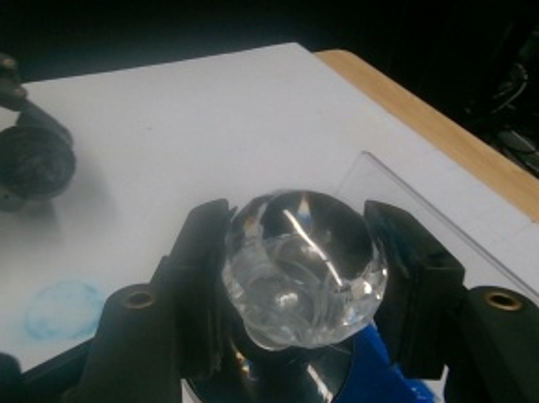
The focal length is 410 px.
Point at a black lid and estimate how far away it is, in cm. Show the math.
Pixel: (32, 162)
Edges: (11, 190), (49, 133)
Apparent span = √((49 - 11)² + (190 - 133)²) = 69 px
Actual span ≈ 4.8 cm
Distance from the camera = focal length × actual span / apparent span = 410 × 4.8 / 69 = 28.5 cm
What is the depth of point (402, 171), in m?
0.403
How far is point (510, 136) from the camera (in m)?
1.781
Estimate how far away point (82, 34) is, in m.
0.579
